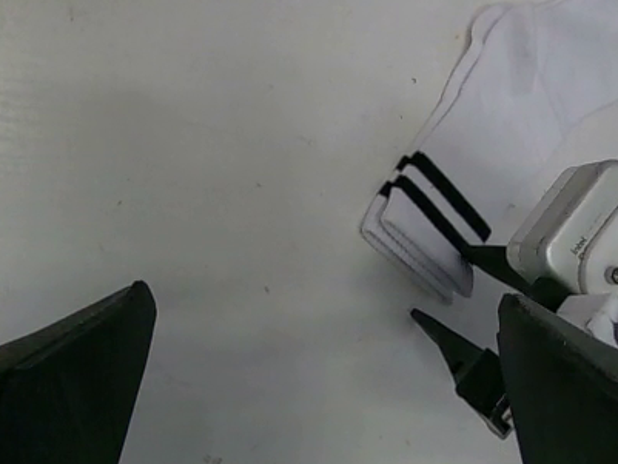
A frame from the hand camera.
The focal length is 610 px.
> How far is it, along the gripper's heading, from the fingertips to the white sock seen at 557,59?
25.9cm
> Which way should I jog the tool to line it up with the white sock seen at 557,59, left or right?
right
